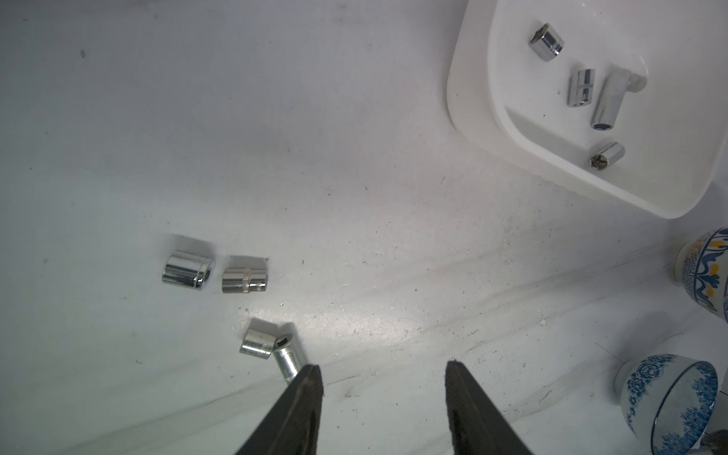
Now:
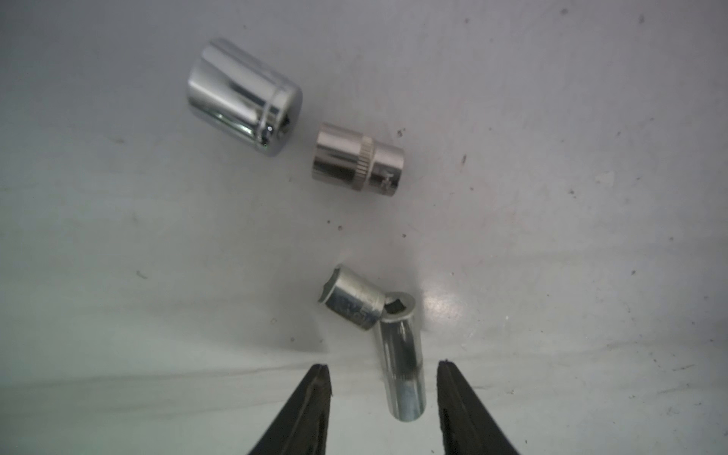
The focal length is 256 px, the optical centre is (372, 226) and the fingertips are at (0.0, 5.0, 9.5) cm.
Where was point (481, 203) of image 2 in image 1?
[318, 278]
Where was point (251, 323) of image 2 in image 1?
[205, 373]
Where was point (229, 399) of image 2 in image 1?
[199, 425]
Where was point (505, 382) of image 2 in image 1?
[368, 369]
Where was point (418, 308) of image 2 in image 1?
[297, 340]
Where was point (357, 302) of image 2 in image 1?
[258, 345]
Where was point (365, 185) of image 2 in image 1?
[249, 290]
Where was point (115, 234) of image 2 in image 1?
[123, 344]
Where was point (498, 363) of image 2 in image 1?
[359, 359]
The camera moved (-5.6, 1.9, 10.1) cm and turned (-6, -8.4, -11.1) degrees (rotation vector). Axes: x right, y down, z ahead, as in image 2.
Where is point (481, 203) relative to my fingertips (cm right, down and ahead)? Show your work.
Match in image 1: (318, 278)
Lens distortion: small
Corrected for the turn = (318, 278) rotated by (6, 8.4, 11.1) degrees = (350, 243)
Disparity in x = 350 − 481 = -131 px
Pixels from centre = 350 − 372 = -22 px
Depth = (focal length × move right − pixels from centre × move ahead) ÷ disparity = (256 × (-5.6) − (-22) × 10.1) ÷ (-131) = (-1433.6 − (-222.2)) ÷ (-131) = -1211.4 ÷ (-131) = 9.2 cm
Right of the camera = (x − centre x) × depth ÷ focal length = (481 − 372) × 9.2 ÷ 256 = 3.9 cm
Down from the camera = (y − centre y) × depth ÷ focal length = (203 − 226) × 9.2 ÷ 256 = -0.8 cm
Offset = (right, down, depth) − fingertips = (3.9, -0.8, 9.2) − (0.0, 5.0, 9.5) = (3.9, -5.8, -0.3) cm
Between the fingers? no
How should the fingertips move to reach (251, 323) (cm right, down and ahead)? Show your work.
Match in image 1: (205, 373)
Lens distortion: small, but non-square pixels can throw off triangulation
Depth by eye ≈ 9.9 cm
Right of the camera ≈ -4.7 cm
Down from the camera ≈ 3.5 cm
Offset = (right, down, depth) − fingertips = (-4.7, 3.5, 9.9) − (0.0, 5.0, 9.5) = (-4.7, -1.5, 0.4) cm
Between the fingers? maybe
